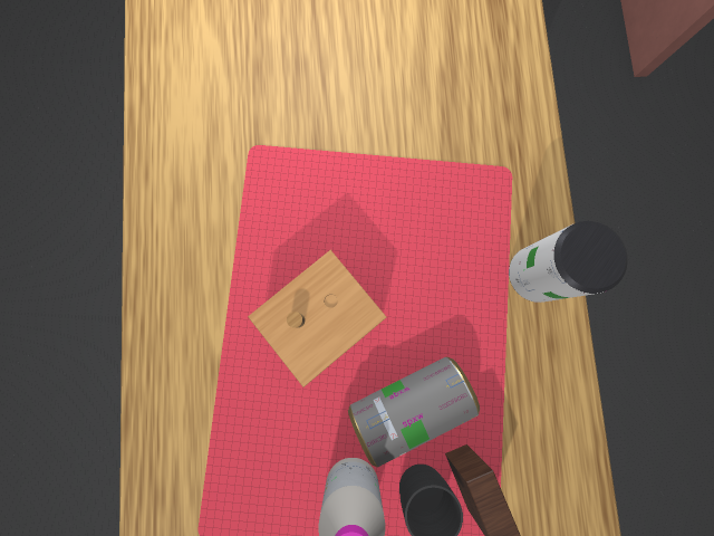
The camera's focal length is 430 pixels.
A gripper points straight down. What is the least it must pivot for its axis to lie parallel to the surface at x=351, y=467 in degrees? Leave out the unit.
0
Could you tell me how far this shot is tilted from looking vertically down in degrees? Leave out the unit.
8
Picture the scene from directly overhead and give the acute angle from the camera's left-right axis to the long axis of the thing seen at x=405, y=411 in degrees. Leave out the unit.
26
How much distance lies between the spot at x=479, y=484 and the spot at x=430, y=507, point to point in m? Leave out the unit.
0.10
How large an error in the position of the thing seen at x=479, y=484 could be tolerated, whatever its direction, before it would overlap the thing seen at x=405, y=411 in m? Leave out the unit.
0.03
